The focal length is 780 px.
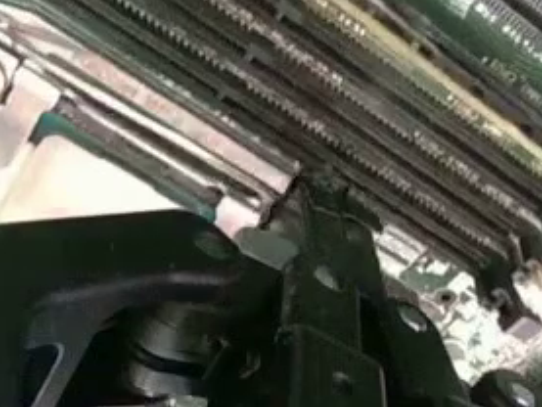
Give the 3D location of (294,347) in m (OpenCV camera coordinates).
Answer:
(0.003, 0.018, 0.094)

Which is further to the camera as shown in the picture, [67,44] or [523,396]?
[67,44]

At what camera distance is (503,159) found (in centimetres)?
16.0

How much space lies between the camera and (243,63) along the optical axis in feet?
0.507

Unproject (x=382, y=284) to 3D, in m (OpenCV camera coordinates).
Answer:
(0.019, 0.014, 0.129)

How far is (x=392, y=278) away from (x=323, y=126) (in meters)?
0.044

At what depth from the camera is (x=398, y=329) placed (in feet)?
0.387

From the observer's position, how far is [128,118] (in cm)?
16.2

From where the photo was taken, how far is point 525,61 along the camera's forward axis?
5.99 inches

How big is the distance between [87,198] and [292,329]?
0.085 metres

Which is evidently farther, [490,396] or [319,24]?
[319,24]

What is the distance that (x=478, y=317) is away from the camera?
18.8 centimetres

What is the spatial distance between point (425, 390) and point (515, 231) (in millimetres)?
75

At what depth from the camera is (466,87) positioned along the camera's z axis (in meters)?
0.154

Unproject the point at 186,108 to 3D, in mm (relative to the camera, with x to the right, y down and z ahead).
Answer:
(-17, -19, 163)

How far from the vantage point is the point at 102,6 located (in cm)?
15.0

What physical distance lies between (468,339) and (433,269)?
0.024 m

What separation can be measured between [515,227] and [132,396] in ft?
0.320

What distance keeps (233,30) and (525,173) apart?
2.61 inches

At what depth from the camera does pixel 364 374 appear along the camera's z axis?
0.310 feet

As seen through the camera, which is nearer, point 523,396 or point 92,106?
point 523,396
